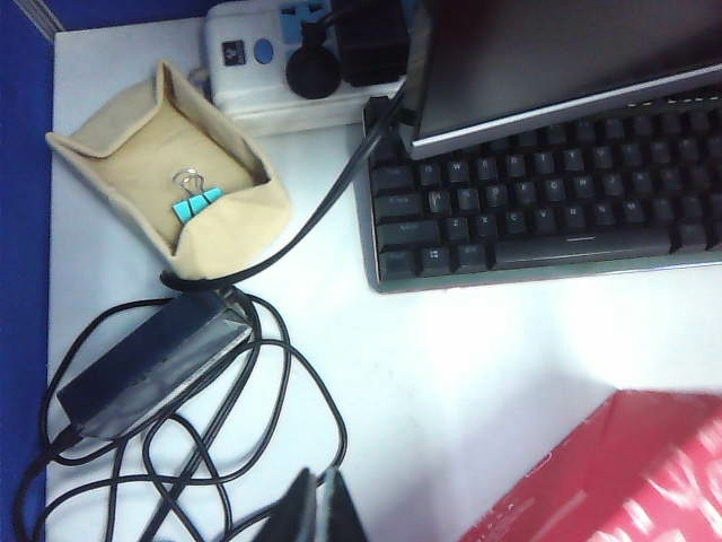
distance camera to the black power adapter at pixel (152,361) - 11.6 in.
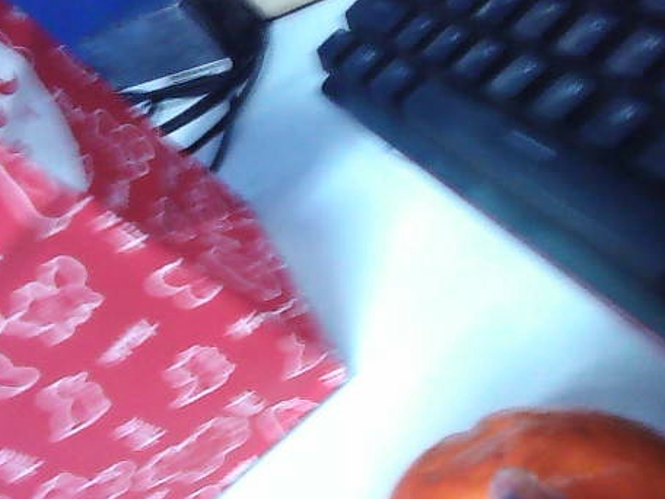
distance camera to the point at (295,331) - 8.0 in.
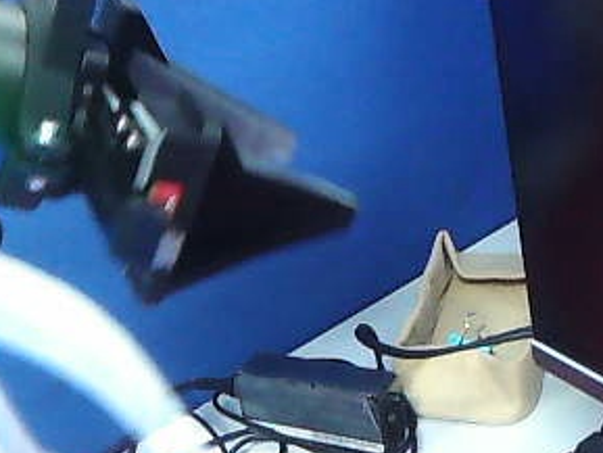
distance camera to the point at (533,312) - 17.2 in.
